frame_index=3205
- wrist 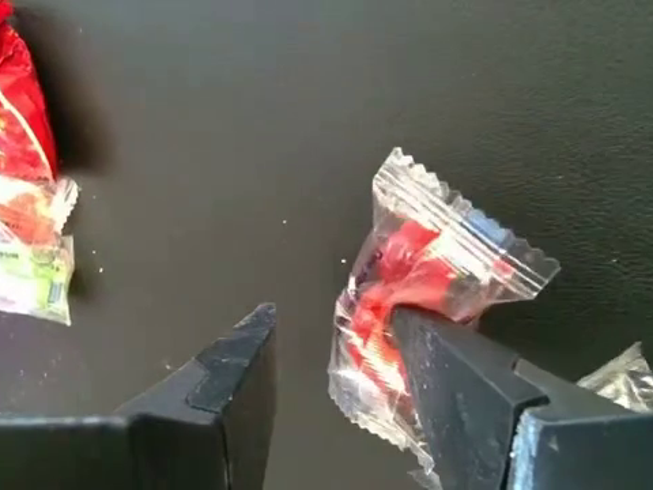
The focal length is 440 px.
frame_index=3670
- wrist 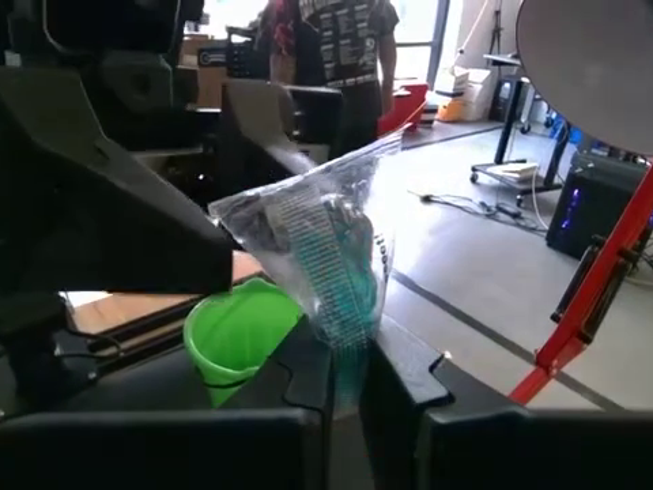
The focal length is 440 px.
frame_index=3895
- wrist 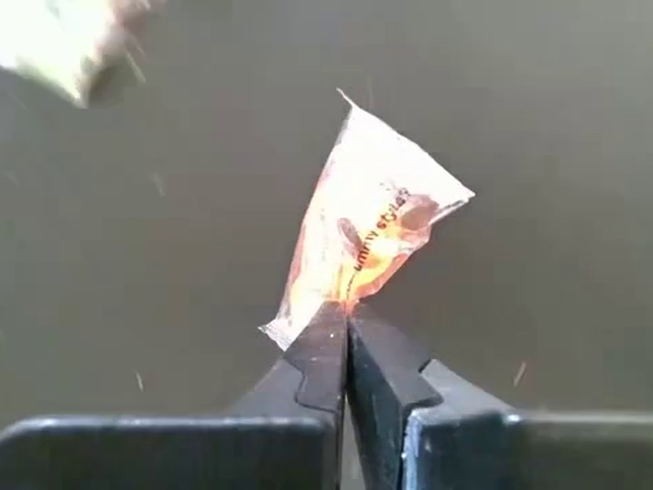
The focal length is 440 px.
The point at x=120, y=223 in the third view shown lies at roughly 175mm from the camera.
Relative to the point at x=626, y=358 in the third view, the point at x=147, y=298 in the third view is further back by 32mm.
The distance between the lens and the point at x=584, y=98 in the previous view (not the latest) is 271mm.
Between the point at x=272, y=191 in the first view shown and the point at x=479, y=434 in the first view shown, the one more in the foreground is the point at x=479, y=434 in the first view shown.
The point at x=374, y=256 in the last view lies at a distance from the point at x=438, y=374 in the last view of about 47mm.
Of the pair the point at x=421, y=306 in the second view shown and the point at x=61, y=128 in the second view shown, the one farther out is the point at x=421, y=306 in the second view shown.
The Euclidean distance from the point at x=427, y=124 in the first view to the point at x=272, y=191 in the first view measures 43mm.
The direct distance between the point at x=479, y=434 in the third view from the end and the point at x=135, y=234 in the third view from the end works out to 121mm.
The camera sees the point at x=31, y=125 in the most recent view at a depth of 178mm.
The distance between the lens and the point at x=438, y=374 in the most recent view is 70mm.
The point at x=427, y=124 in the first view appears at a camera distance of 94mm.
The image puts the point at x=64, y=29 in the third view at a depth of 167mm.
